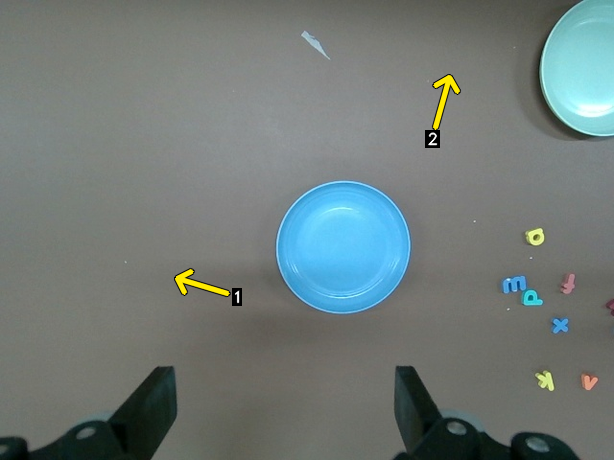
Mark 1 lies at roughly 56.8 cm from the camera.
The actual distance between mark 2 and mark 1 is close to 50.7 cm.
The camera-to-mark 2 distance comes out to 54.5 cm.
